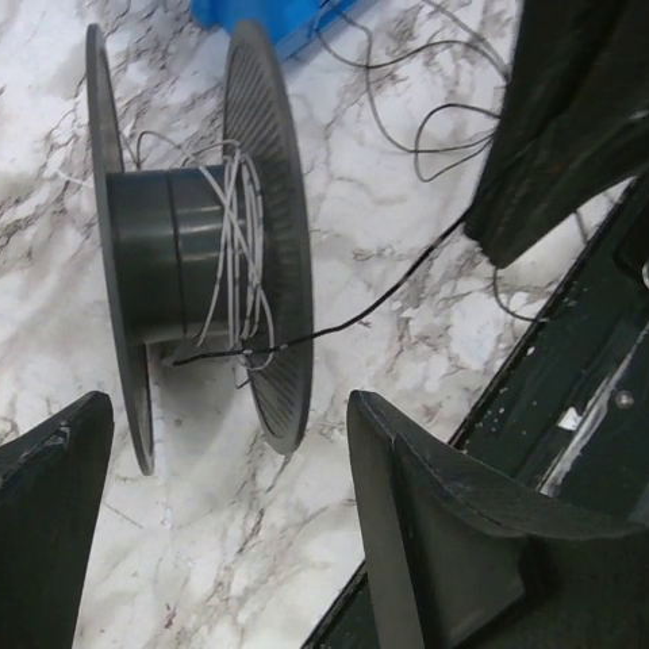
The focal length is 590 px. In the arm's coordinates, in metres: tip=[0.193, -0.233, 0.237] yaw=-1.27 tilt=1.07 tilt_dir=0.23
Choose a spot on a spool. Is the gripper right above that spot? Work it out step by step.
Spool: pixel (157, 206)
Spot straight below the gripper: (199, 429)
Offset right in the image ≈ -0.024 m
Offset up in the image ≈ 0.088 m
Image right, in the arm's axes = (cos(yaw), sin(yaw)) = (cos(-1.27), sin(-1.27)) = (0.296, -0.955)
Image up, in the arm's axes = (-sin(yaw), cos(yaw)) = (0.955, 0.296)
Move = offset right · image right + offset up · image up = -0.024 · (0.296, -0.955) + 0.088 · (0.955, 0.296) = (0.077, 0.049) m
Target = tip + move = (0.193, -0.233) + (0.077, 0.049) = (0.270, -0.184) m
Length of the move = √(0.077² + 0.049²) = 0.091 m
Lined up (within 0.02 m)? 0.091 ≥ 0.02, so no
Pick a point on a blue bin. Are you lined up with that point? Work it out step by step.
Blue bin: pixel (290, 27)
Spot straight below the gripper: (199, 429)
Offset right in the image ≈ 0.048 m
Offset up in the image ≈ 0.239 m
Image right, in the arm's axes = (cos(yaw), sin(yaw)) = (cos(-1.27), sin(-1.27)) = (0.296, -0.955)
Image up, in the arm's axes = (-sin(yaw), cos(yaw)) = (0.955, 0.296)
Move = offset right · image right + offset up · image up = 0.048 · (0.296, -0.955) + 0.239 · (0.955, 0.296) = (0.242, 0.025) m
Target = tip + move = (0.193, -0.233) + (0.242, 0.025) = (0.435, -0.208) m
Length of the move = √(0.242² + 0.025²) = 0.243 m
Lined up (within 0.02 m)? 0.243 ≥ 0.02, so no
